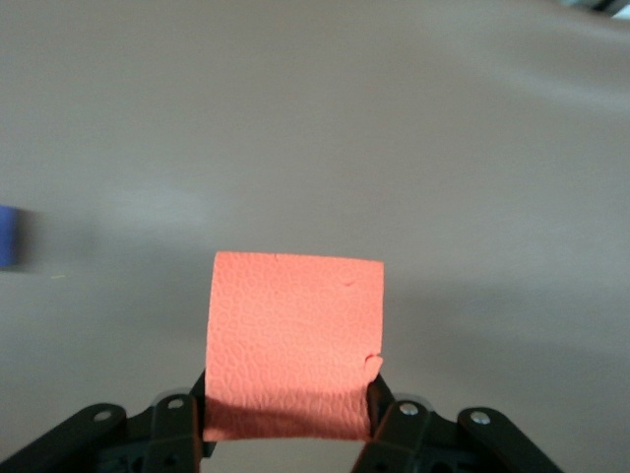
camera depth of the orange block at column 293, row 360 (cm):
12
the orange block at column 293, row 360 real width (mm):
56
